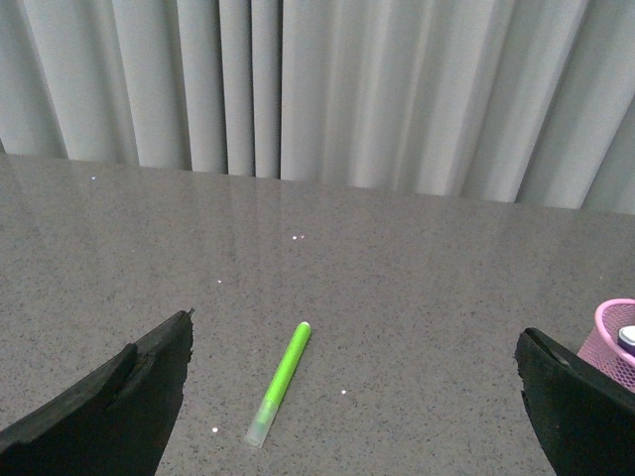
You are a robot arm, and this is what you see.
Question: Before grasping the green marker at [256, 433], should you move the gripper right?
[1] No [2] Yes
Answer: 1

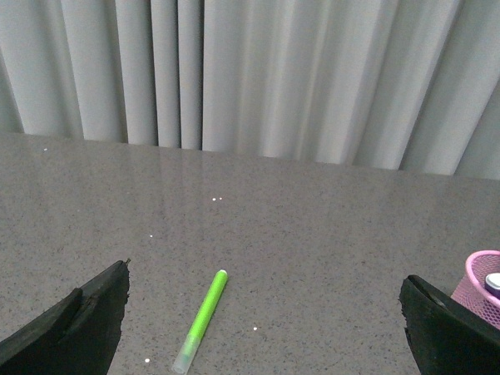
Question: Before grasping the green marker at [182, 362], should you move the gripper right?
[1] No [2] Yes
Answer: 1

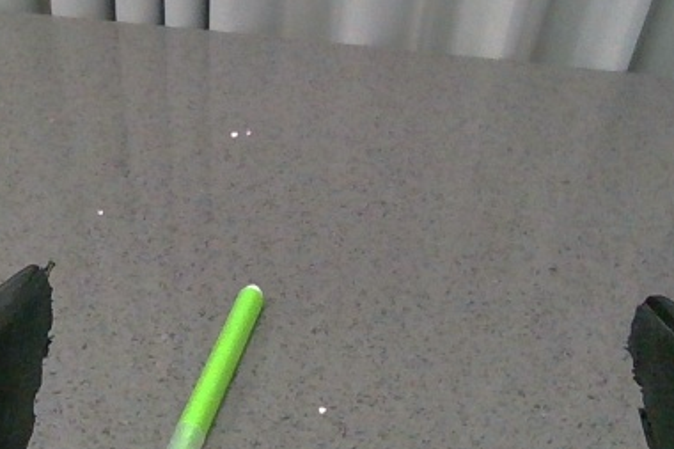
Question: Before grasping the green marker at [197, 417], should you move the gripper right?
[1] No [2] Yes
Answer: 1

